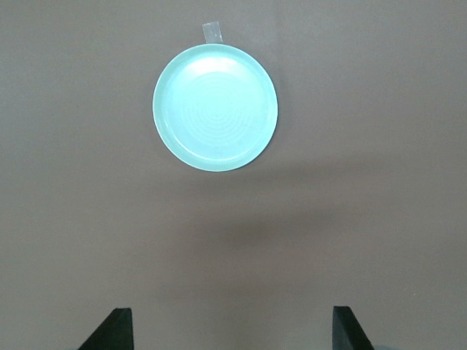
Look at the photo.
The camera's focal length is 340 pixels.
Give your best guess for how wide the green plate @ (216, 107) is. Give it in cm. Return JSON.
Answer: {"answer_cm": 18.6}
